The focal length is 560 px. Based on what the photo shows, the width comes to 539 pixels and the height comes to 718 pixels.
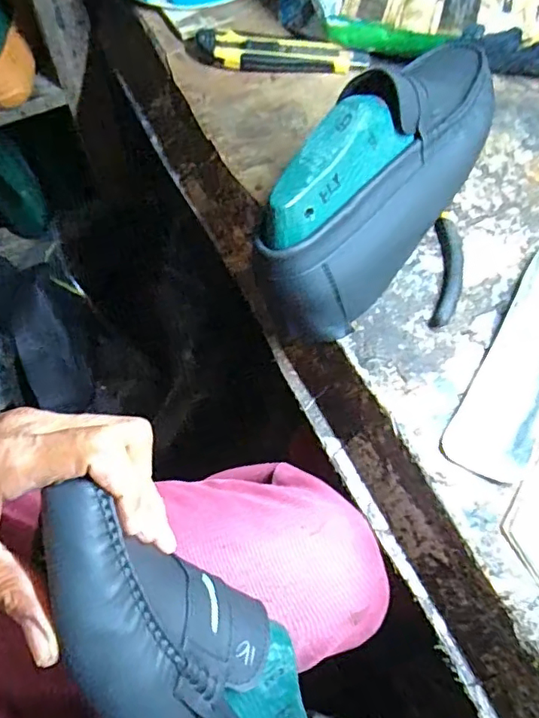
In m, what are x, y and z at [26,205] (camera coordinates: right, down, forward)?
(-0.376, -0.237, 0.868)

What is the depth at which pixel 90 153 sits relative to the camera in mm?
813

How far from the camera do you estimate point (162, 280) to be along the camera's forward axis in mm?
775

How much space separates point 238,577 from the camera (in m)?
0.356

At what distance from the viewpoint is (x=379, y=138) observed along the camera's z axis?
371mm

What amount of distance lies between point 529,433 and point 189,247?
1.672 feet

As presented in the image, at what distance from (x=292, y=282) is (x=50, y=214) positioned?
2.103 feet

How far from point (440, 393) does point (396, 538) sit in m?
0.105

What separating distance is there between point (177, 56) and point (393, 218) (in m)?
0.290

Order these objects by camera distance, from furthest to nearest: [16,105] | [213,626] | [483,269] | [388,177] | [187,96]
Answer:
[16,105]
[187,96]
[483,269]
[388,177]
[213,626]

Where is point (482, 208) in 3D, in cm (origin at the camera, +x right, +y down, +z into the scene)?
(17.5, -12.3, 46.3)

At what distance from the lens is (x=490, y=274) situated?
17.06 inches

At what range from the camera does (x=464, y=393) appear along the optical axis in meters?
0.385

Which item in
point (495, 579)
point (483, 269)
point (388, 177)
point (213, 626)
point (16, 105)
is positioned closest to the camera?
point (213, 626)

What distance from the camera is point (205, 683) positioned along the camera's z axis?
28.3 cm

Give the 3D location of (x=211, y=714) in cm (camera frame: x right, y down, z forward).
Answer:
(-2.9, 18.1, 28.6)

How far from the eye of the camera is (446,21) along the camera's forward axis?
0.479m

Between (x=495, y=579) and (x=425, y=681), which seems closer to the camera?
(x=495, y=579)

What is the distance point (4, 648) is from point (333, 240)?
0.327m

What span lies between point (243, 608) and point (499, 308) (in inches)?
10.86

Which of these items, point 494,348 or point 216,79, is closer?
point 494,348

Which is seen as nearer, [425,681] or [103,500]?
[103,500]

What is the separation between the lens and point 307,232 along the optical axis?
35.4cm
